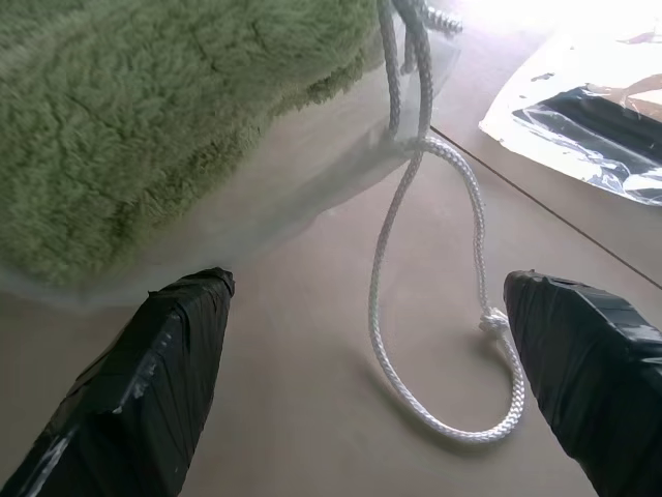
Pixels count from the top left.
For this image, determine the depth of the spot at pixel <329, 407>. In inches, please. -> 4.5 in
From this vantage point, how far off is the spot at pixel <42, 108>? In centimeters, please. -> 6.6 cm
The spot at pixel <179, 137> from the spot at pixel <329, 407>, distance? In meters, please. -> 0.080 m
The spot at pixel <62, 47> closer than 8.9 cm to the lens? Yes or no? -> yes
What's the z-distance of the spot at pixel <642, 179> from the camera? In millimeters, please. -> 179 mm
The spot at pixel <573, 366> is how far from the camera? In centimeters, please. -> 7.3 cm
